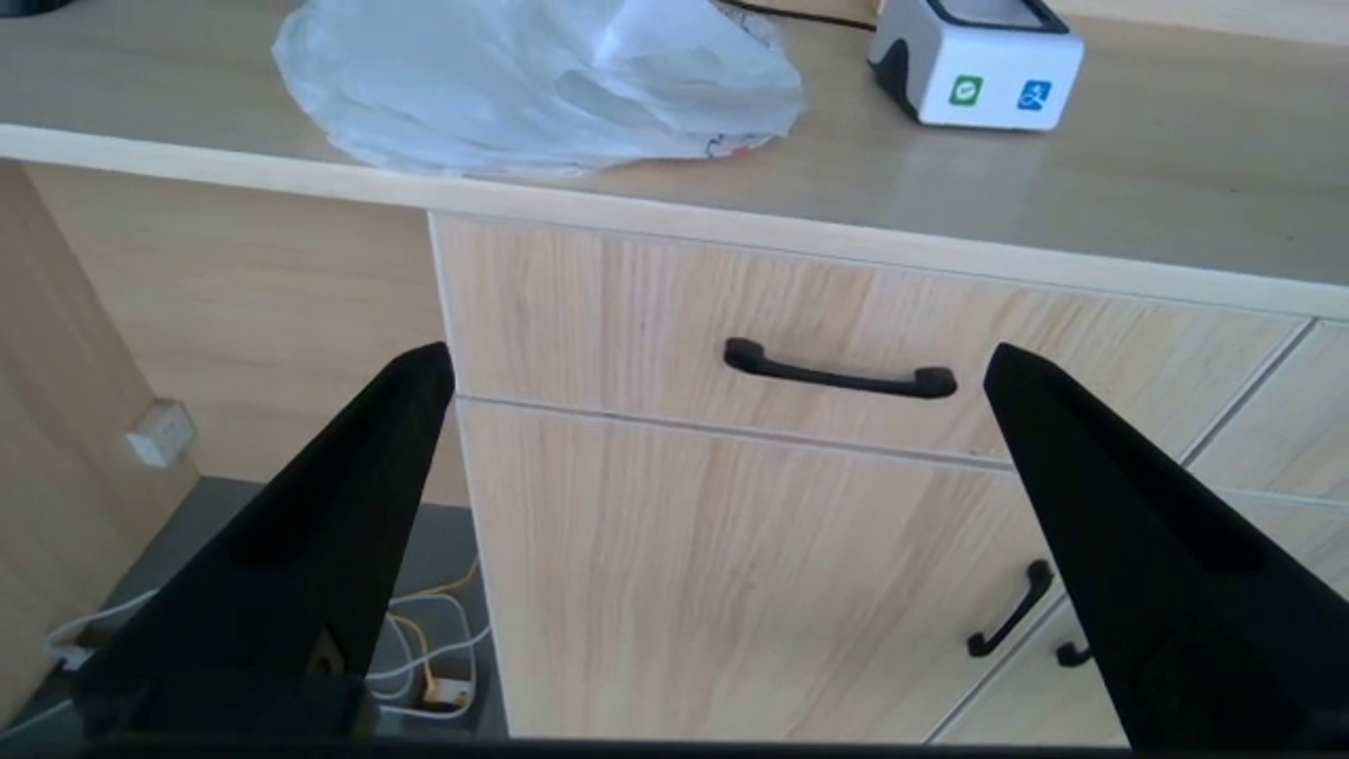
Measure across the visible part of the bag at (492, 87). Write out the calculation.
Real size ≈ 26.7 cm
Edge pixels: (287, 87), (799, 87)
Size in the image = 799 - 287 = 512 px
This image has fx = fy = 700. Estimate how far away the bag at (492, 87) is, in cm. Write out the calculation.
Depth = focal length · real size / size in the image = 700 · 26.7 / 512 = 36.5 cm
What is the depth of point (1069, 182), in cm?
36.3
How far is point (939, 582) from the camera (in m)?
0.489
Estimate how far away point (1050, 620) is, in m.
0.489
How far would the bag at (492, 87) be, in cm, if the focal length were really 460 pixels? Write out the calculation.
Depth = focal length · real size / size in the image = 460 · 26.7 / 512 = 24.0 cm
